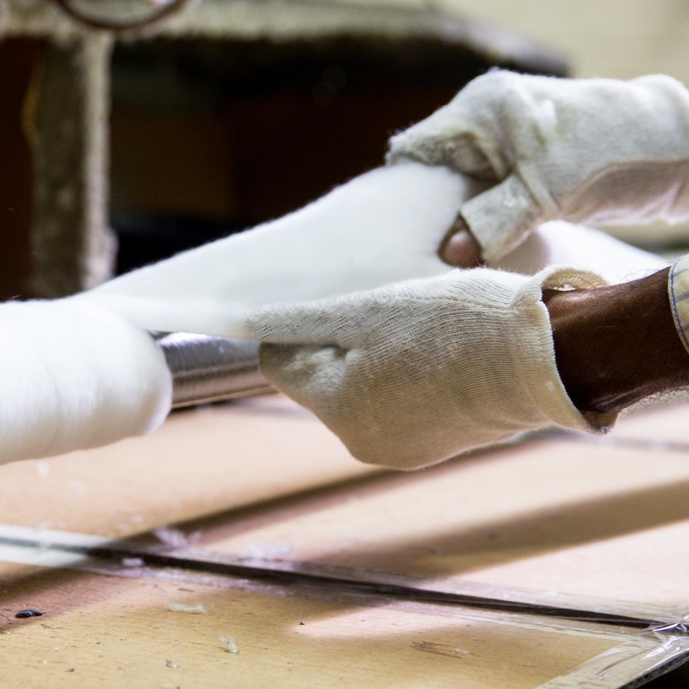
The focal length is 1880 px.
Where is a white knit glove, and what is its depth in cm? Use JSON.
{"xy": [426, 362], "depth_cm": 78.6}
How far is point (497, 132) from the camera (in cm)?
92.4
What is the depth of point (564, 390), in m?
0.767
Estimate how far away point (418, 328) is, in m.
0.787
